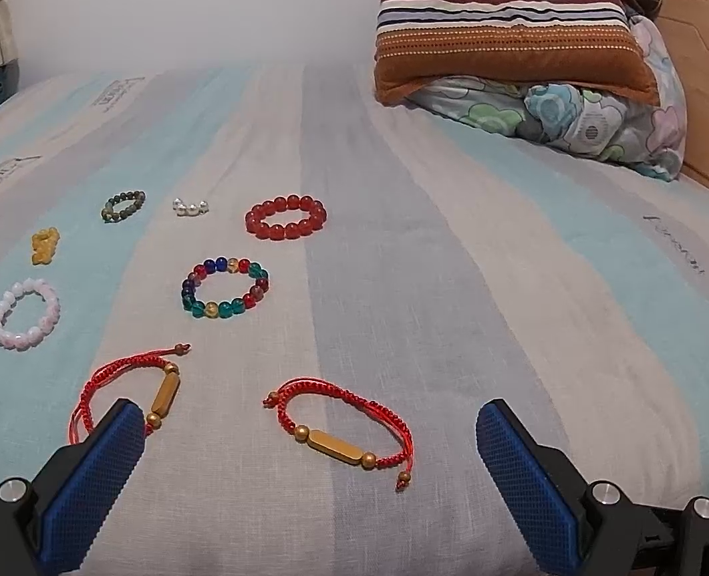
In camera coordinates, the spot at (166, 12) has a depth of 100.5 cm.
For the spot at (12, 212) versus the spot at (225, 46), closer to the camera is the spot at (12, 212).
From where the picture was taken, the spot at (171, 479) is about 17.4 cm away.
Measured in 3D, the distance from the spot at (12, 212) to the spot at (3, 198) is 8.0 cm.
